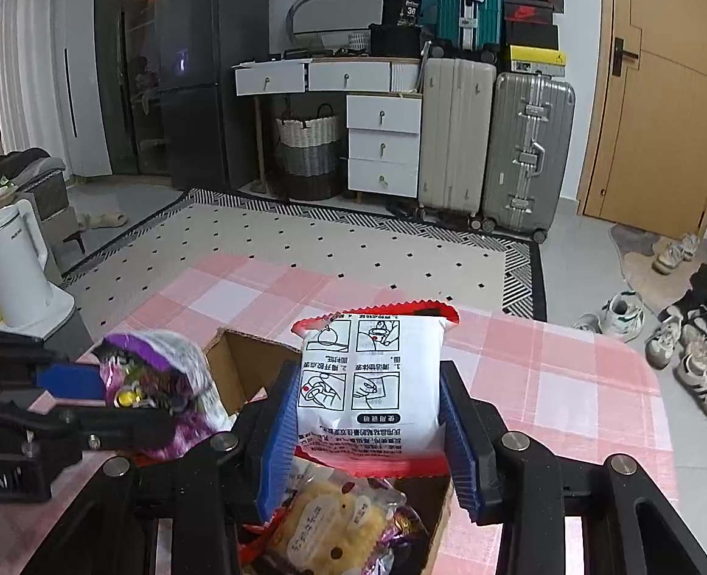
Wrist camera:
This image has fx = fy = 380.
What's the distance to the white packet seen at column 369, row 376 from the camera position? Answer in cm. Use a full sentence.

From the lens, the white packet seen at column 369, row 376 is about 11.3cm away.

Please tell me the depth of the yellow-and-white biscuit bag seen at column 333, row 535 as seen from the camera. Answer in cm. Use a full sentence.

Measured from the camera, the yellow-and-white biscuit bag seen at column 333, row 535 is 18.6cm away.

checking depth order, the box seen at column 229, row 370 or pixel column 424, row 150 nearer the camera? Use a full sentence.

Checking the box seen at column 229, row 370 against pixel column 424, row 150, the one with less depth is the box seen at column 229, row 370.

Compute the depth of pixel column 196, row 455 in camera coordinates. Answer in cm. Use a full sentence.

In this image, the depth of pixel column 196, row 455 is roughly 7.3cm.

